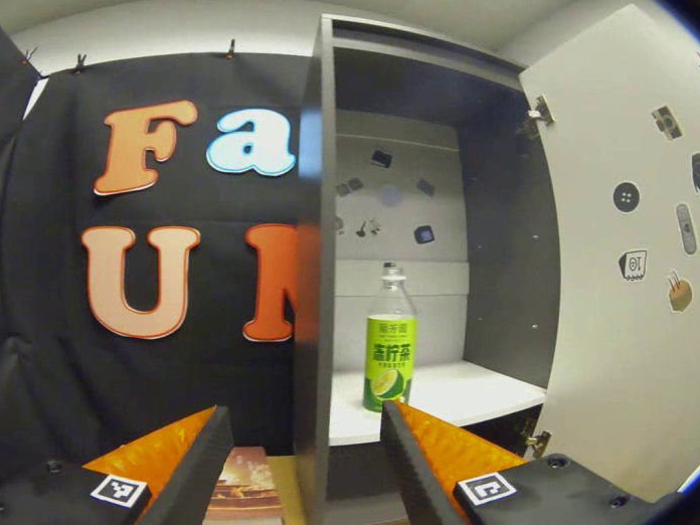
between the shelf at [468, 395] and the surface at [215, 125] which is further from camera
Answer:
the surface at [215, 125]
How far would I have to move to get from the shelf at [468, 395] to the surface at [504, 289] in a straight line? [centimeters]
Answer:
23.5 cm
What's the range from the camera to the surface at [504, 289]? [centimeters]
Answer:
55.8 cm
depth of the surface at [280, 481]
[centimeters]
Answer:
57.1 cm
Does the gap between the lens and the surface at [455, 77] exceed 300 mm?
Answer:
yes
